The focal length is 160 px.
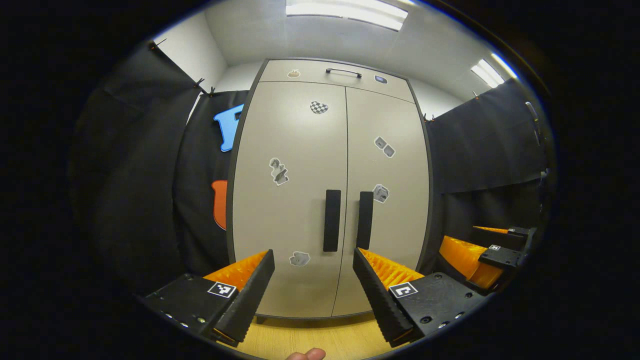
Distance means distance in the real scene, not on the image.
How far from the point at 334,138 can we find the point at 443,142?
97.7cm

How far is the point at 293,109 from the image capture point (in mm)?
336

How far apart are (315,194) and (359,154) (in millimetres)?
140

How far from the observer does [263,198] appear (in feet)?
1.017

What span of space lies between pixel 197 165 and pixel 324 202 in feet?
2.236

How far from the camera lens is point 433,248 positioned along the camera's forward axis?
0.755 metres

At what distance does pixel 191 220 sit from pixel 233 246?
1.647 feet

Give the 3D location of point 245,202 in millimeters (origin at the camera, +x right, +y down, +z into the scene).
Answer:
(-151, 46, 302)

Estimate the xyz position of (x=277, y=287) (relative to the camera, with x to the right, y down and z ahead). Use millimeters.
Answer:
(-100, 287, 297)

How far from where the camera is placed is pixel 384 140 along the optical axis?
354 mm

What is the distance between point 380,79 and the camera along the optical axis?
0.388 meters

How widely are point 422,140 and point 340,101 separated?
257 millimetres

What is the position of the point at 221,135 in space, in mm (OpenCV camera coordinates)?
(-509, -275, 687)

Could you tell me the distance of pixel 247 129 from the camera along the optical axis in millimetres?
313

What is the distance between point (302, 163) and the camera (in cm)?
32.7

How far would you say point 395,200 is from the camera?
0.343m

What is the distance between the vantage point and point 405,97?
15.36 inches

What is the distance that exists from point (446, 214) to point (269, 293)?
3.483ft

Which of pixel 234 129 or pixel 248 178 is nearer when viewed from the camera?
pixel 248 178

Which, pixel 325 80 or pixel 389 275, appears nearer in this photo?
pixel 389 275

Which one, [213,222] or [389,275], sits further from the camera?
[213,222]

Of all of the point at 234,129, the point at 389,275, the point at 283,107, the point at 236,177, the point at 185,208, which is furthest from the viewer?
the point at 234,129

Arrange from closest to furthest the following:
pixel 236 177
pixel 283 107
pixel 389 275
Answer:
pixel 389 275, pixel 236 177, pixel 283 107
